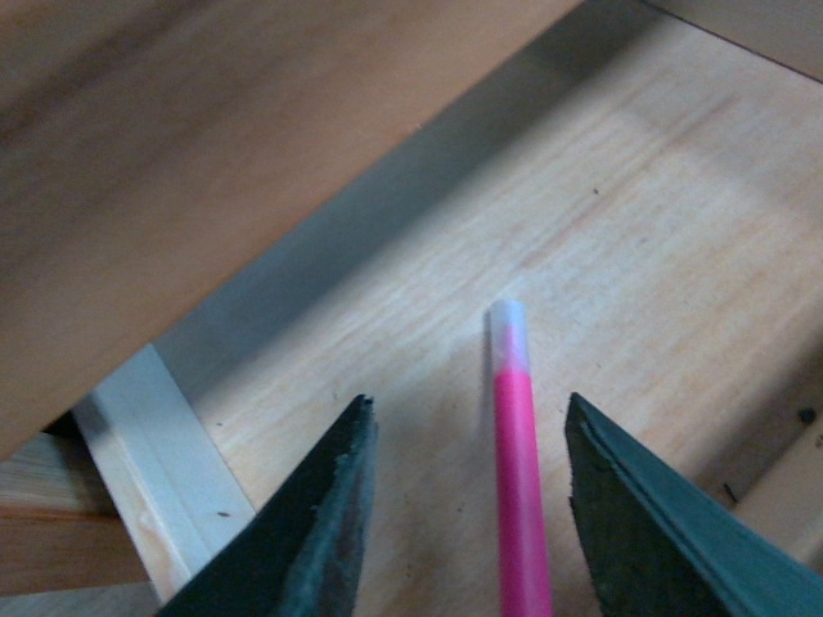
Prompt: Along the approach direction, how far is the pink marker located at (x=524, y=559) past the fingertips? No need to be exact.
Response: 1cm.

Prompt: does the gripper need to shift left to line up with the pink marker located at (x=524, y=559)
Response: No.

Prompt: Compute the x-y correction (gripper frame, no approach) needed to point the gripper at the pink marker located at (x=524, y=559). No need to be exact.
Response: Right: 2cm; down: 6cm.

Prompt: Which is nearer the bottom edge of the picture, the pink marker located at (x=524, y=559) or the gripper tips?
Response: The pink marker located at (x=524, y=559).

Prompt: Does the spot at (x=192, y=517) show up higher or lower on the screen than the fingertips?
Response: Lower.

